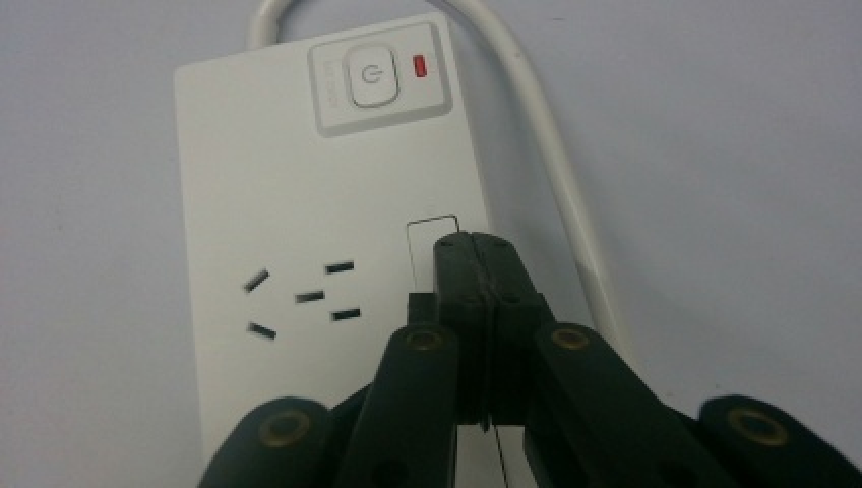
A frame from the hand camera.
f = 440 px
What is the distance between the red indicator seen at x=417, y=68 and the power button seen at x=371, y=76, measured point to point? Best guess: 1.3 centimetres.
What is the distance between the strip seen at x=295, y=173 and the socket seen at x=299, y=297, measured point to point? Best guess: 3.5 centimetres.
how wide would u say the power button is 1.3 centimetres, roughly.
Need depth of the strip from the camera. About 12.4 centimetres from the camera.
